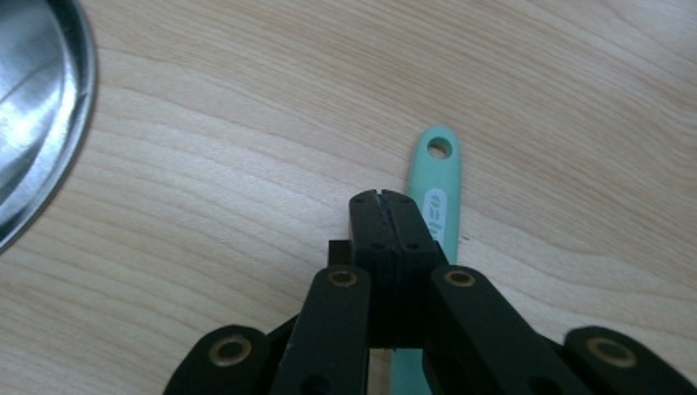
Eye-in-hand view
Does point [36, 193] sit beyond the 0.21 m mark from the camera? No
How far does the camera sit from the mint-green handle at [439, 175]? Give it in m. 0.097
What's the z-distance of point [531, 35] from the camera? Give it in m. 0.131
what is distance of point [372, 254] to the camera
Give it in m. 0.077
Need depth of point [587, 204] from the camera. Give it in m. 0.118
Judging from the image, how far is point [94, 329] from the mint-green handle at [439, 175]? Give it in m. 0.114
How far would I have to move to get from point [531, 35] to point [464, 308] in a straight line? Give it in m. 0.116
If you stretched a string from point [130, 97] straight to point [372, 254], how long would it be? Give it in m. 0.107
